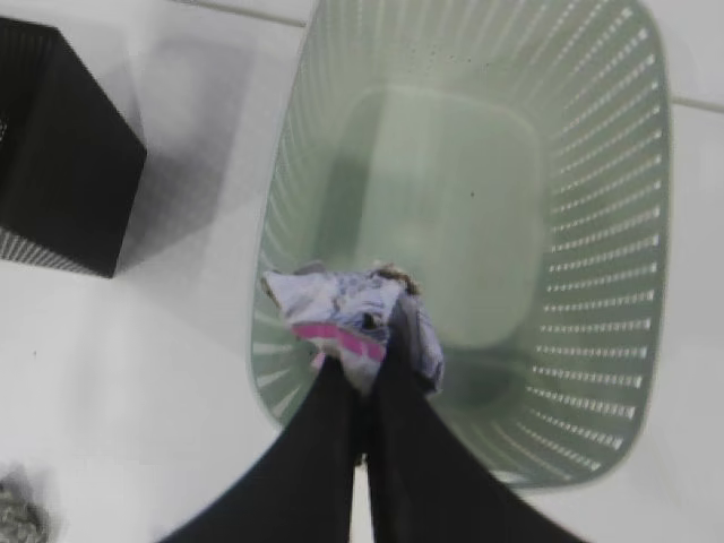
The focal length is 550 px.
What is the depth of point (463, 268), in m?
0.298
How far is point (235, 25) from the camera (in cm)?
31.6
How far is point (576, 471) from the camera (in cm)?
20.5
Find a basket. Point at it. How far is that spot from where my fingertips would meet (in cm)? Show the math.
Where the fingertips would meet: at (358, 366), depth ≈ 12.1 cm
Basket: at (632, 284), depth ≈ 23.1 cm
Forward = object depth - fingertip depth = 23.1 - 12.1 = 11.0 cm
Right of the fingertips ≈ 11.2 cm
Down from the fingertips ≈ -1.1 cm
Total distance = √(forward² + right² + down²) = √(11.0² + 11.2² + (-1.1)²) = 15.7 cm
